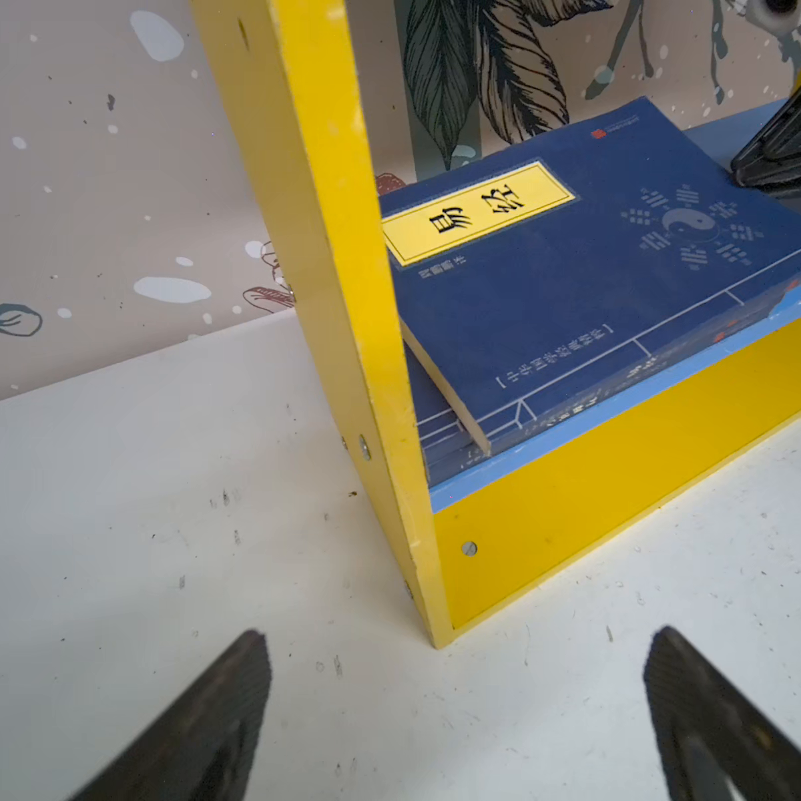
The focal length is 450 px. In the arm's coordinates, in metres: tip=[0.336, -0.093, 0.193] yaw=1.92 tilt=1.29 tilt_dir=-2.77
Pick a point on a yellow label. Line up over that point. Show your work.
Yellow label: pixel (513, 195)
Where the gripper would land: (481, 798)
Offset right in the image ≈ 0.033 m
Offset up in the image ≈ 0.193 m
Image right, in the arm's axes = (cos(yaw), sin(yaw)) = (cos(1.92), sin(1.92)) = (-0.342, 0.940)
Image up, in the arm's axes = (-sin(yaw), cos(yaw)) = (-0.940, -0.342)
Move = offset right * image right + offset up * image up = 0.033 * (-0.342, 0.940) + 0.193 * (-0.940, -0.342) = (-0.193, -0.035) m
New position = tip + move = (0.336, -0.093) + (-0.193, -0.035) = (0.143, -0.128) m
Distance to move = sqrt((-0.193)^2 + (-0.035)^2) = 0.196 m
Already lined up (within 0.02 m)? 0.196 >= 0.02, so no
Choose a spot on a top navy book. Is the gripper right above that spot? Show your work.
Top navy book: pixel (589, 254)
Where the gripper would land: (481, 798)
Offset right in the image ≈ 0.063 m
Offset up in the image ≈ 0.153 m
Image right, in the arm's axes = (cos(yaw), sin(yaw)) = (cos(1.92), sin(1.92)) = (-0.342, 0.940)
Image up, in the arm's axes = (-sin(yaw), cos(yaw)) = (-0.940, -0.342)
Move = offset right * image right + offset up * image up = 0.063 * (-0.342, 0.940) + 0.153 * (-0.940, -0.342) = (-0.165, 0.007) m
New position = tip + move = (0.336, -0.093) + (-0.165, 0.007) = (0.171, -0.086) m
Distance to move = sqrt((-0.165)^2 + 0.007^2) = 0.165 m
Lined up (within 0.02 m)? 0.165 >= 0.02, so no
